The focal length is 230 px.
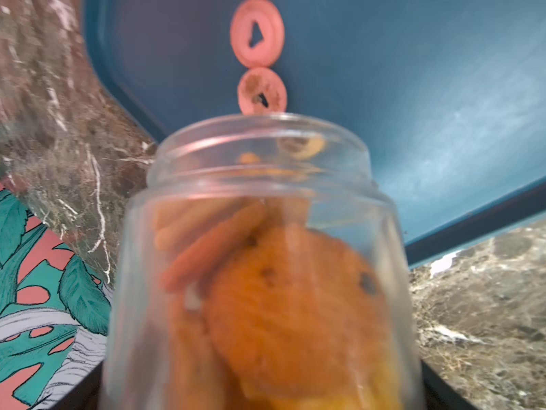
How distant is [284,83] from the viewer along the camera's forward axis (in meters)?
0.132

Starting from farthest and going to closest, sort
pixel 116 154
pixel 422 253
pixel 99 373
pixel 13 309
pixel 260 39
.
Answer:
pixel 13 309, pixel 116 154, pixel 422 253, pixel 260 39, pixel 99 373

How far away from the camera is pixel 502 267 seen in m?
0.142

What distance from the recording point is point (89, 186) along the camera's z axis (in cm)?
28.0

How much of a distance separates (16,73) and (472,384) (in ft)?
1.680

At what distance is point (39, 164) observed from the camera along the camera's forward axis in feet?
1.005

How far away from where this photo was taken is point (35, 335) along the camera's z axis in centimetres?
37.4

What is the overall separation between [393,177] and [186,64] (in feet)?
0.484

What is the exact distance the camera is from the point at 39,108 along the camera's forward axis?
0.799 feet

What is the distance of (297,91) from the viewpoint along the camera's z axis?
13.2 cm

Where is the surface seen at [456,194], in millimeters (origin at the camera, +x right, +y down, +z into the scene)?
(97, -5, 128)

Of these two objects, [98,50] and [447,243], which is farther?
[98,50]

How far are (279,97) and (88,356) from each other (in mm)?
529

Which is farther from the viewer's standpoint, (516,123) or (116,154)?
(116,154)

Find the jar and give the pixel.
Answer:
(257,248)

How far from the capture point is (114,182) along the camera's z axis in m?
0.254

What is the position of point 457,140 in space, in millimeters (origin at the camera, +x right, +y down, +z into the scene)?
(89, -29, 116)

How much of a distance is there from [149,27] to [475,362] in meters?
0.321
